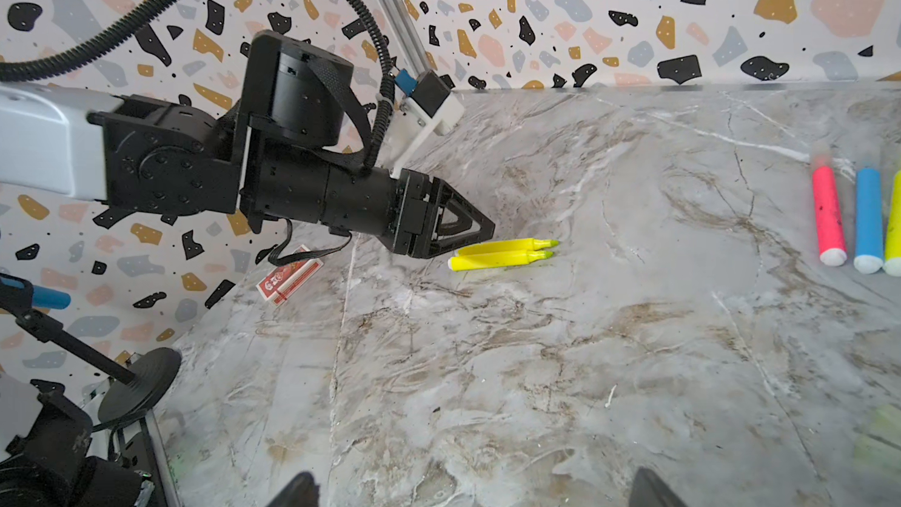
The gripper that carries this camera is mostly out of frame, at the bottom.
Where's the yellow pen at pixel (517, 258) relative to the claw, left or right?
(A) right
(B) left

A

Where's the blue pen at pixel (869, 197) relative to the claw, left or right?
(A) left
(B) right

B

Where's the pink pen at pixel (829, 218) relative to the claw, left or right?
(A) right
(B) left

A

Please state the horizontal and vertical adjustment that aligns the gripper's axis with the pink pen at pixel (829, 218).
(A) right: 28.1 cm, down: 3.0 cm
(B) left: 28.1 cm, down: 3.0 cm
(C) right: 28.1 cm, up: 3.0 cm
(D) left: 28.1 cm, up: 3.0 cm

A

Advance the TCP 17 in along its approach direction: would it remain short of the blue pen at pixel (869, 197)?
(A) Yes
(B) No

B

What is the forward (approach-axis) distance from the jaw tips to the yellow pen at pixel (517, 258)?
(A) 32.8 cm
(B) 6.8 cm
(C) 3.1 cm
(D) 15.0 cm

A

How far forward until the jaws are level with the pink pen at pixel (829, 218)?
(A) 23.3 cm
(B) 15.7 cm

A

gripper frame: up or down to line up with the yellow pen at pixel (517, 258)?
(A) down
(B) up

A

